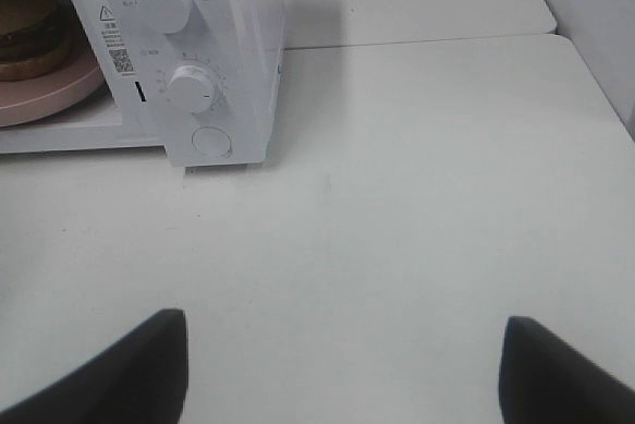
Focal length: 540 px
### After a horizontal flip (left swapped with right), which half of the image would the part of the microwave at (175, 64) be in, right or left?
right

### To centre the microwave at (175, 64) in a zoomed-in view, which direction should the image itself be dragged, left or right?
right

